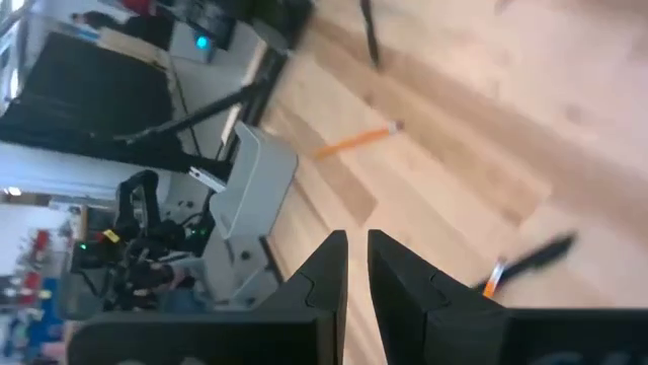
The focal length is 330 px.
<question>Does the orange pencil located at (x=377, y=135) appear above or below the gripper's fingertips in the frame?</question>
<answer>above</answer>
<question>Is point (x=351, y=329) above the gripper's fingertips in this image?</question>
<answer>no</answer>
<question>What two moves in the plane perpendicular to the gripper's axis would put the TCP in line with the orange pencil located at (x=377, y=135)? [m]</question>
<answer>0.059 to the right, then 0.038 down</answer>
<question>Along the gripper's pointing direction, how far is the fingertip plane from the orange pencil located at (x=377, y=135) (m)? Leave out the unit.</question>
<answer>0.343</answer>
